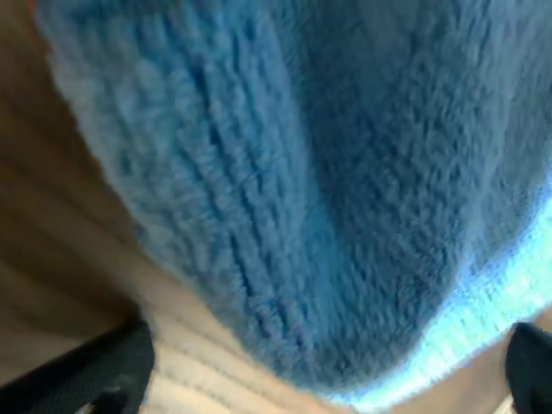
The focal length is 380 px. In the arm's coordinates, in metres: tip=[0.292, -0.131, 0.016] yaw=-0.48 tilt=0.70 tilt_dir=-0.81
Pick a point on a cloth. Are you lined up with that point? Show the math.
Cloth: pixel (389, 162)
Going straight down, the gripper lands at: (262, 273)
Gap right in the picture ≈ 0.018 m
Gap up in the picture ≈ 0.045 m
Picture right, in the arm's axes = (cos(yaw), sin(yaw)) = (cos(-0.48), sin(-0.48)) = (0.887, -0.462)
Picture up, in the arm's axes = (-sin(yaw), cos(yaw)) = (0.462, 0.887)
Move = gap right * picture right + gap up * picture up = 0.018 * (0.887, -0.462) + 0.045 * (0.462, 0.887) = (0.037, 0.032) m
Goal = tip + move = (0.292, -0.131) + (0.037, 0.032) = (0.329, -0.099) m
Length of the move = sqrt(0.037^2 + 0.032^2) = 0.049 m
Lined up (within 0.02 m)? 0.049 >= 0.02, so no
